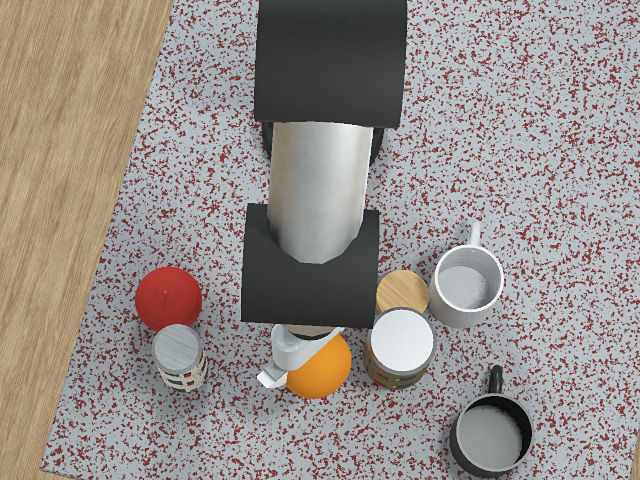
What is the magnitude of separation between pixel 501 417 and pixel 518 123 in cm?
34.7

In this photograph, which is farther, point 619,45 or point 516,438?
point 619,45

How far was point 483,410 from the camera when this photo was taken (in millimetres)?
1752

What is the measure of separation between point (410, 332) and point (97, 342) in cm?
36.1

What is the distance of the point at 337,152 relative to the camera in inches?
50.47

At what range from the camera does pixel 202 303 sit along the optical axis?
5.837ft

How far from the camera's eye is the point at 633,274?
179.7cm

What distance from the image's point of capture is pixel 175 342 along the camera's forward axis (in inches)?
64.24

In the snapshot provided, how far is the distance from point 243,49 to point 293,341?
47.9 centimetres

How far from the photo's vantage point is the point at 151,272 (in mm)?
1734

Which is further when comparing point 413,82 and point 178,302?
point 413,82

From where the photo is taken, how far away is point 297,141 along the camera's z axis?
4.204 feet

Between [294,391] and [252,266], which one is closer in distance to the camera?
[252,266]

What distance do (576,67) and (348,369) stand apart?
1.617 ft

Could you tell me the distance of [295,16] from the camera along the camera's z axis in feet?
4.02

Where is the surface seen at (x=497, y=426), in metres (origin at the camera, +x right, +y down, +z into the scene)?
(0.197, 0.207, 1.748)

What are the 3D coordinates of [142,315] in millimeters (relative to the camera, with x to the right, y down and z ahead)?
(-195, 83, 1724)
